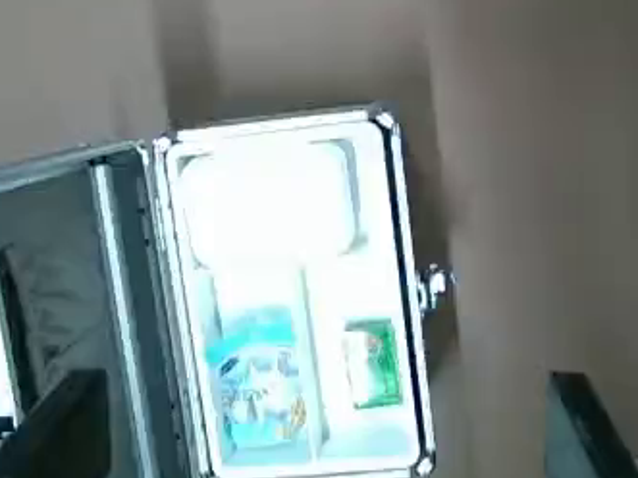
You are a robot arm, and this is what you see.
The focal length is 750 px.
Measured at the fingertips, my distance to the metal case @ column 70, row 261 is 13.0 inches.
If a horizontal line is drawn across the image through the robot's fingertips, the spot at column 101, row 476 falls below it.
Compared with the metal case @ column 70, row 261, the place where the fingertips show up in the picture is lower.
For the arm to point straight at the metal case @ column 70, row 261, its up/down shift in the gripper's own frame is 2.2 inches down.
